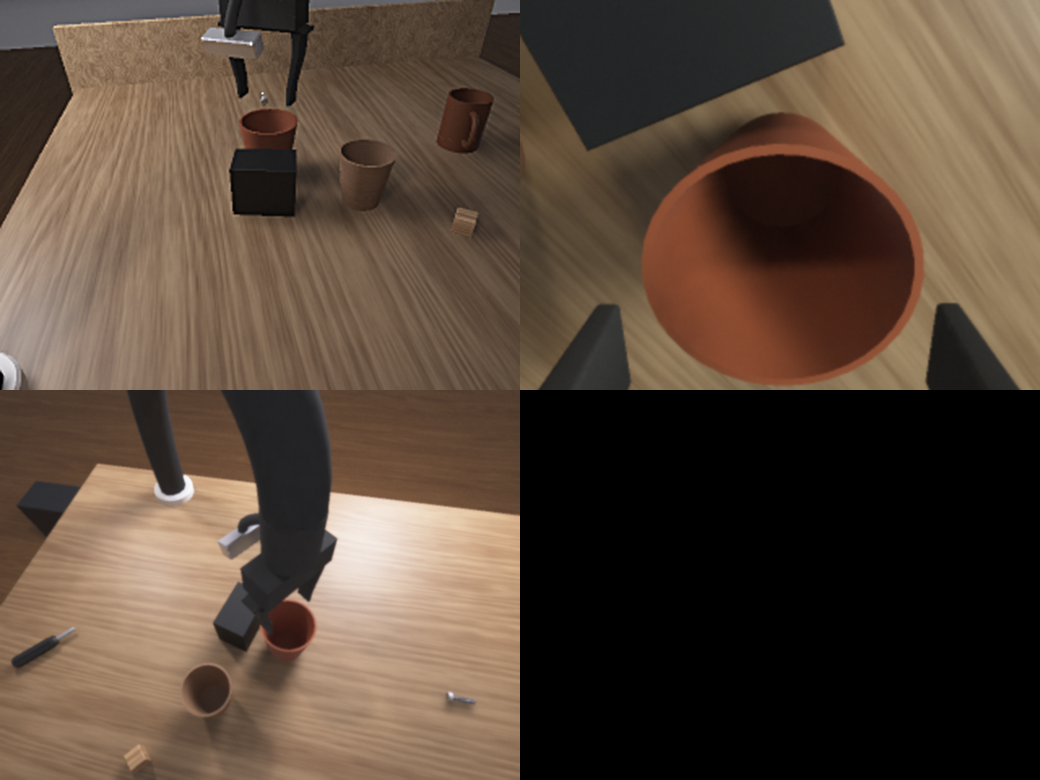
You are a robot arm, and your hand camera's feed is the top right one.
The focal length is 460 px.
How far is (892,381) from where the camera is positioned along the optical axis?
28.3 centimetres

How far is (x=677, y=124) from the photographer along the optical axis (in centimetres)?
21.9

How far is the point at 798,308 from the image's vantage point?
188 millimetres

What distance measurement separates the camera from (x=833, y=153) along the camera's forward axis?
0.128m
